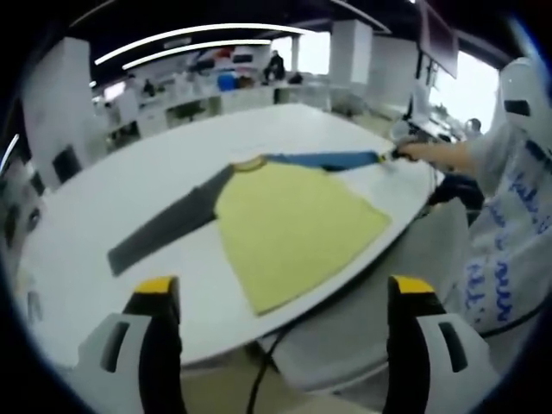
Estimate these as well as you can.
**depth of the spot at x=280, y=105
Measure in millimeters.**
1236 mm

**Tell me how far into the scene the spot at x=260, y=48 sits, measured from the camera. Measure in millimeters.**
5000 mm

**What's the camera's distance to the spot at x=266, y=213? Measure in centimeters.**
41.8 cm

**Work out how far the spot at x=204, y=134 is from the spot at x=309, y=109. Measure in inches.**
29.4 in

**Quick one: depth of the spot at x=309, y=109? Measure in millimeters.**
1169 mm

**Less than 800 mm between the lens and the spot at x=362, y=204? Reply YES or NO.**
YES

